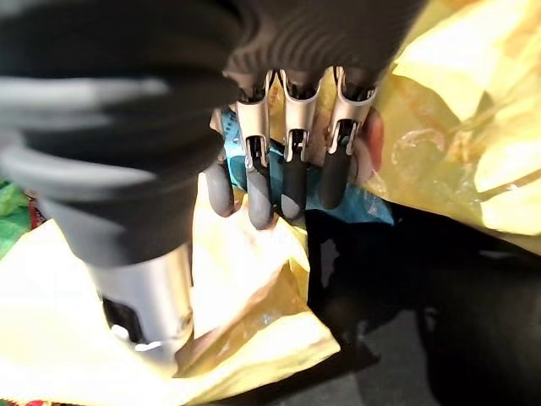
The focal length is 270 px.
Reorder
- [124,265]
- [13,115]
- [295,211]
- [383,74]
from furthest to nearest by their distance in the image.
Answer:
[295,211]
[383,74]
[124,265]
[13,115]

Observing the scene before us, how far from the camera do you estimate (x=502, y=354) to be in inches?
4.52

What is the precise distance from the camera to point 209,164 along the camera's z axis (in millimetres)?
64

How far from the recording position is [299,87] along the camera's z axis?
0.381ft

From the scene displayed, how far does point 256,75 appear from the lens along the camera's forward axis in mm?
109

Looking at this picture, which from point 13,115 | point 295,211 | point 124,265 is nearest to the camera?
point 13,115

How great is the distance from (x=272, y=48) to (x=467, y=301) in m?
0.144

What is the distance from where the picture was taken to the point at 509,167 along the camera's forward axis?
11.7 cm

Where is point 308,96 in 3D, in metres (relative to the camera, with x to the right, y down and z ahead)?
(0.022, -0.053, 0.119)

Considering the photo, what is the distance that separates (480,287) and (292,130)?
0.122 meters

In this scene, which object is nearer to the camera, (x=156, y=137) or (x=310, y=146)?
(x=156, y=137)

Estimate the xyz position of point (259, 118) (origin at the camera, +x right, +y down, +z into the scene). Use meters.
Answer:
(0.001, -0.047, 0.128)

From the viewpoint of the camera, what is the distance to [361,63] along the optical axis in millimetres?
84

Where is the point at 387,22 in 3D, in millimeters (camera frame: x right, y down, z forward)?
(32, -48, 66)

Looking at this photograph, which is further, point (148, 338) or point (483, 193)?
point (483, 193)

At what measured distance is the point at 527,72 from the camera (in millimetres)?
111

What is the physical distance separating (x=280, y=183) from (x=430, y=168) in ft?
0.249

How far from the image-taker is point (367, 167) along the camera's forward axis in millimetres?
144

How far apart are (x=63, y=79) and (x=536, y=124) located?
0.165 metres

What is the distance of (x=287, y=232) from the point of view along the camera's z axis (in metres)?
0.144

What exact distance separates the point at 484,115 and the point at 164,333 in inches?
6.24

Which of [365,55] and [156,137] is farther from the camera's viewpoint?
[365,55]

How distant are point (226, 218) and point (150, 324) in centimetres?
8.6
